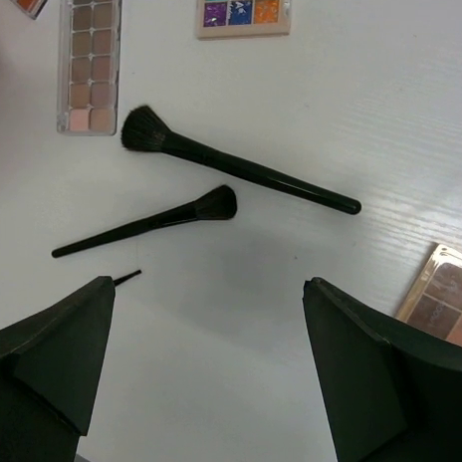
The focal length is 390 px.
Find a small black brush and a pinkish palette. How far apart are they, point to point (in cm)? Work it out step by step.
Small black brush: pixel (144, 133), depth ≈ 30.6 cm
Pinkish palette: pixel (231, 10), depth ≈ 28.8 cm
Offset across the image ≈ 11.0 cm
Depth offset = 30.6 - 28.8 = 1.8 cm
Total distance = √(offset across the image² + depth offset²) = √(11.0² + 1.8²) = 11.1 cm
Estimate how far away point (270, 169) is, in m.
0.283
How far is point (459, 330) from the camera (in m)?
0.251
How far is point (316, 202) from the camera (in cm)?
27.6
